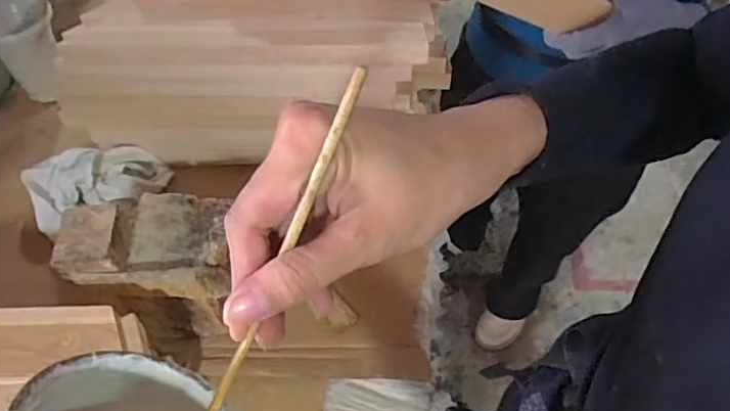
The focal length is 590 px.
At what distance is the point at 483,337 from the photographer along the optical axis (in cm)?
137.9

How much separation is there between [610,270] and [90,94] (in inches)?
51.36

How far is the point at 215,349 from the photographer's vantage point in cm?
70.5

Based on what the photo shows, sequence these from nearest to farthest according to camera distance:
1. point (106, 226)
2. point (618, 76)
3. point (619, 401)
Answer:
point (619, 401) → point (618, 76) → point (106, 226)

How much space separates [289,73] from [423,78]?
0.686 feet

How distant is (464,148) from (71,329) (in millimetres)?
423

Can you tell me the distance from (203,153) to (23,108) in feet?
1.088

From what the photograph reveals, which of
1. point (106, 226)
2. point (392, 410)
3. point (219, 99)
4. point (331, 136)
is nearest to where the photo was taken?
point (331, 136)

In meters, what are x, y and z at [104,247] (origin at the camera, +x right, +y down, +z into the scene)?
(-0.254, 0.041, 0.586)

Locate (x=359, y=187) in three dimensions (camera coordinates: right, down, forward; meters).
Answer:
(-0.002, -0.007, 0.233)

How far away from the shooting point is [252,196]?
0.229 metres

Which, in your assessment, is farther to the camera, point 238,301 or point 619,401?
point 619,401

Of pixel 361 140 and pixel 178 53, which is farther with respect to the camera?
pixel 178 53

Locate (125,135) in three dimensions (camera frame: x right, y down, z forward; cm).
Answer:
(-33.2, -9.8, 82.2)

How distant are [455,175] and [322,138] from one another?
5.7cm

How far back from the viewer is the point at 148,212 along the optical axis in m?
0.651

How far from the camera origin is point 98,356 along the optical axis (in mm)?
258

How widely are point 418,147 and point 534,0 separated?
1.295ft

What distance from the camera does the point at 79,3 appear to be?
1.063 m

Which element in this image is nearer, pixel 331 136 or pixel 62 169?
pixel 331 136

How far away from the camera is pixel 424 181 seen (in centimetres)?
23.5

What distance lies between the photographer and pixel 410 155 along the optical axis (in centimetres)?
23.4

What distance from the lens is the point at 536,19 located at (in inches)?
22.62
